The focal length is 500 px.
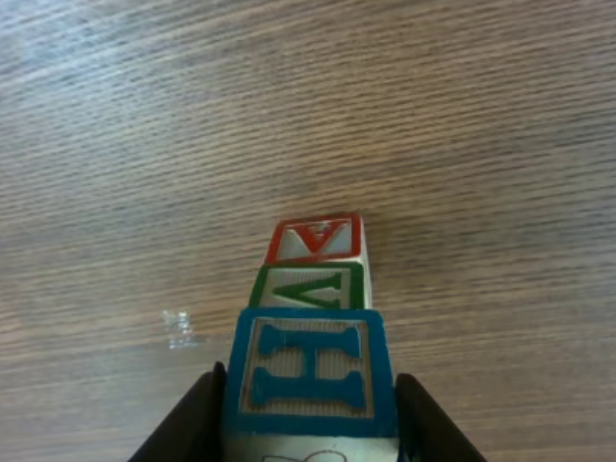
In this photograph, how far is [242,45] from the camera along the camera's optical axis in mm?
150

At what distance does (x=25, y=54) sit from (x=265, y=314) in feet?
0.412

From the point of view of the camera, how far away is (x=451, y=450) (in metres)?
0.065

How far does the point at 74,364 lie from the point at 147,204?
90 mm

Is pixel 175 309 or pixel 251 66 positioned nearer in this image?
pixel 251 66

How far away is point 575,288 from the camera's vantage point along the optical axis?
175 millimetres

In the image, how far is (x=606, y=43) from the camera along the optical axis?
0.457ft

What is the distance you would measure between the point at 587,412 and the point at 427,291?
88 millimetres

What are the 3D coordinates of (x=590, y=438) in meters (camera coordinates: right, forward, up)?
(0.118, 0.207, -0.086)

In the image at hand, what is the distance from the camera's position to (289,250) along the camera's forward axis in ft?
0.509

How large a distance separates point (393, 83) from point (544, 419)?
0.499ft

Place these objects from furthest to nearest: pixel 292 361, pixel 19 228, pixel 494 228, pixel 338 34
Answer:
pixel 19 228, pixel 494 228, pixel 338 34, pixel 292 361

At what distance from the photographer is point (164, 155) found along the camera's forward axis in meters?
0.169

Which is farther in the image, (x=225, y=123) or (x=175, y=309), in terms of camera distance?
(x=175, y=309)

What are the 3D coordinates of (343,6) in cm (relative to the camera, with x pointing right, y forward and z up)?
(1.0, 14.2, 6.5)

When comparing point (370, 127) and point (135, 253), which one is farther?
point (135, 253)

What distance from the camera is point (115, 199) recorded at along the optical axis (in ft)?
0.586

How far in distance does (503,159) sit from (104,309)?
0.161 metres

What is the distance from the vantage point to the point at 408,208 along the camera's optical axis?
6.61 inches

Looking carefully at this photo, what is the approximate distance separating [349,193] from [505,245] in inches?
2.24

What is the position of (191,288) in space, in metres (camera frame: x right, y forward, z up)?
(-0.045, 0.193, -0.022)

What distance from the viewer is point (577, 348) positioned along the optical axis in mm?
187

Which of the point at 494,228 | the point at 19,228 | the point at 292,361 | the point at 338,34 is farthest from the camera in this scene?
the point at 19,228
